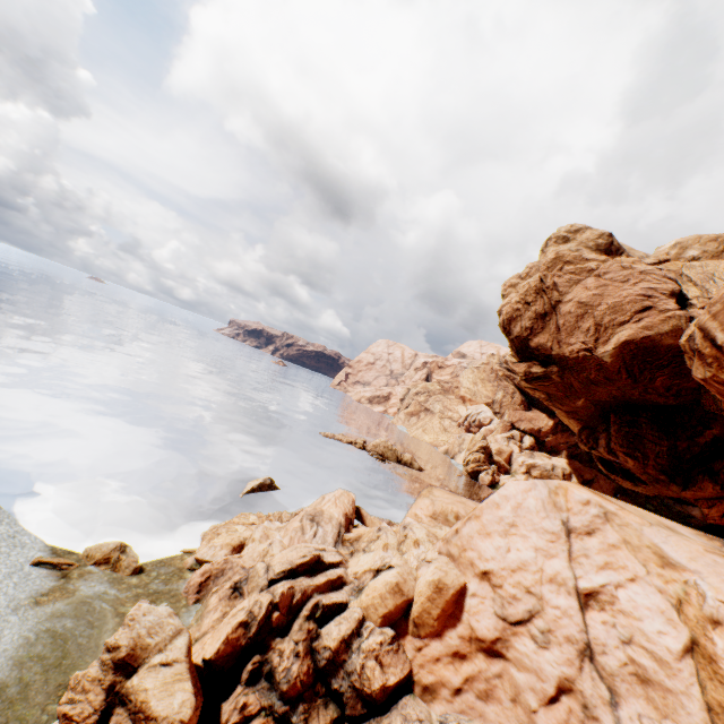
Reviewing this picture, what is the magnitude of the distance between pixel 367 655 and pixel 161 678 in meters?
5.67

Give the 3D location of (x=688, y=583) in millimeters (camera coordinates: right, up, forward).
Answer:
(8149, -5522, 9039)

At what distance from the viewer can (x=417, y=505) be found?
16.9m

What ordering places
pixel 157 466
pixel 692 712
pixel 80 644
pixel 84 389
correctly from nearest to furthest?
pixel 692 712
pixel 80 644
pixel 157 466
pixel 84 389

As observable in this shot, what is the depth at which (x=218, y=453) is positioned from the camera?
111ft

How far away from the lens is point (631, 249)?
5034cm

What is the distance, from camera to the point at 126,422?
32500 mm

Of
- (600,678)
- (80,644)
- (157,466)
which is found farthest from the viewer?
(157,466)

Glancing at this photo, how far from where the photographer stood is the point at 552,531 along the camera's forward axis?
11375 mm

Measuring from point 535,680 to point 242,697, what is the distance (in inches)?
327

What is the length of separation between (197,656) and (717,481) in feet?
141

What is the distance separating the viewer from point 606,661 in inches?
376

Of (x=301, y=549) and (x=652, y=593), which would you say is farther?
(x=301, y=549)

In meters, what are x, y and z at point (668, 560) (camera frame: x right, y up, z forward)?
(8.18, -5.30, 9.67)

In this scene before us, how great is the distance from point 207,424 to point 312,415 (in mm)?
30449

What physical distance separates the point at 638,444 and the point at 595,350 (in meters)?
11.7

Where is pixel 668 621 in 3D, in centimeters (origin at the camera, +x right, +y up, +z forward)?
(773, -656, 914)

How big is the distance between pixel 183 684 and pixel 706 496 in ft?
146

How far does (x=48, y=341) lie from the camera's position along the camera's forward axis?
50.7m

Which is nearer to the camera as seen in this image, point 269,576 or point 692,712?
point 692,712

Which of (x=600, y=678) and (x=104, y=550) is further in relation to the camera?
(x=104, y=550)

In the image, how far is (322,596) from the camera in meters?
12.4

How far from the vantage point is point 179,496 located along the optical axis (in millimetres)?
23844
